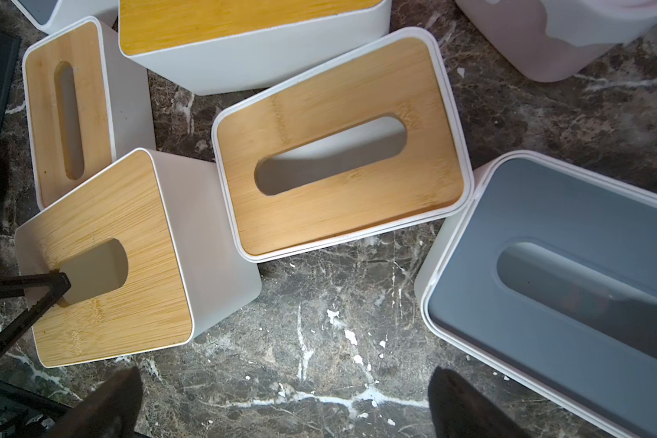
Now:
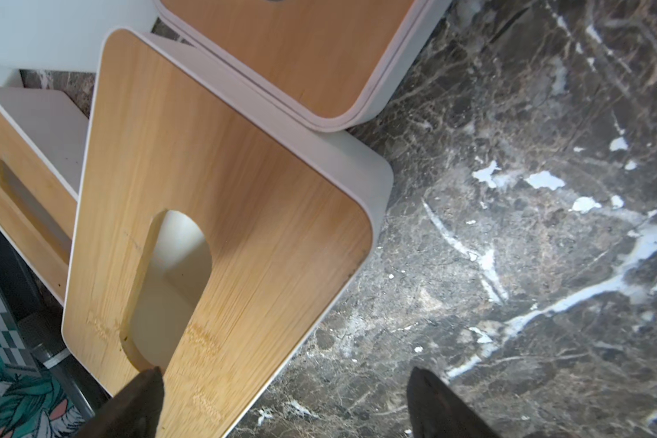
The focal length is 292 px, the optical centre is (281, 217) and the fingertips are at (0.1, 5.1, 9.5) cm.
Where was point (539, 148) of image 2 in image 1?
[357, 321]
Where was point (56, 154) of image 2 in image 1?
[117, 105]
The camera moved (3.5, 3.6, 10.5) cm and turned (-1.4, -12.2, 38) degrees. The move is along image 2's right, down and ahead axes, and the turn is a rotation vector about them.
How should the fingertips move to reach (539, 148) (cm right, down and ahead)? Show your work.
In image 1: (357, 321)
Lens distortion: small, but non-square pixels can throw off triangulation
Depth ≈ 14.3 cm
Right of the camera ≈ 12.7 cm
Down from the camera ≈ -3.1 cm
Offset = (right, down, depth) - fingertips = (12.7, -3.1, 14.3) - (0.1, 5.1, 9.5) = (12.6, -8.2, 4.8) cm
If I closed now, would that point be between the fingertips? no
